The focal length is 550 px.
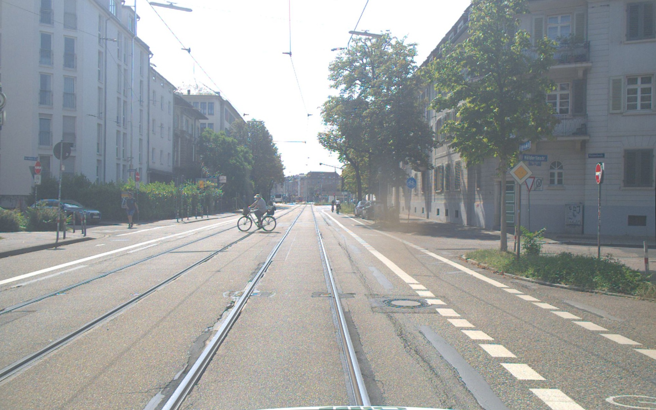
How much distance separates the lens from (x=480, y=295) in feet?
30.4

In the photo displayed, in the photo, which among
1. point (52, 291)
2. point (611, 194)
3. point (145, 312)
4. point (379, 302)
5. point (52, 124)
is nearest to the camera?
point (145, 312)

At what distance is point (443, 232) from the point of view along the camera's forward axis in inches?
1130

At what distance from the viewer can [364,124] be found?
40593 mm

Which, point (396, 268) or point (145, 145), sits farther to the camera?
point (145, 145)

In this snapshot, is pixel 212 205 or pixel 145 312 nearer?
pixel 145 312

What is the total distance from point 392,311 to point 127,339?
11.8ft

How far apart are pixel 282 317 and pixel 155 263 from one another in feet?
21.7

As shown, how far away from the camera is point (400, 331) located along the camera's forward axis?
6517mm

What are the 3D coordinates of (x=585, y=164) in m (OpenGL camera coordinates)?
(12.27, 1.74, -26.91)

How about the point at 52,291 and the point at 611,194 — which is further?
the point at 611,194

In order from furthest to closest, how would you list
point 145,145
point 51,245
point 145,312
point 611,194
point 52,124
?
point 145,145
point 52,124
point 611,194
point 51,245
point 145,312

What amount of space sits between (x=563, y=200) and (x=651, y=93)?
20.0ft

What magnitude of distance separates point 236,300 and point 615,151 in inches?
920

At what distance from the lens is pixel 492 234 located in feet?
87.6

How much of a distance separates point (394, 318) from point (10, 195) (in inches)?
1529

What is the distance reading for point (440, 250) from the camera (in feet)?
60.1

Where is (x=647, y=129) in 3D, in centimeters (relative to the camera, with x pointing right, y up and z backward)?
(1454, 320, -2556)

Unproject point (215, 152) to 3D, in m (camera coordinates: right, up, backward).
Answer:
(-16.46, 6.55, -77.15)

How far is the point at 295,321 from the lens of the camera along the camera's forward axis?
7.05 meters

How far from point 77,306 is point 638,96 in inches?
1031

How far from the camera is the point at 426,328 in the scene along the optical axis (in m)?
6.69

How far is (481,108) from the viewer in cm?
1502
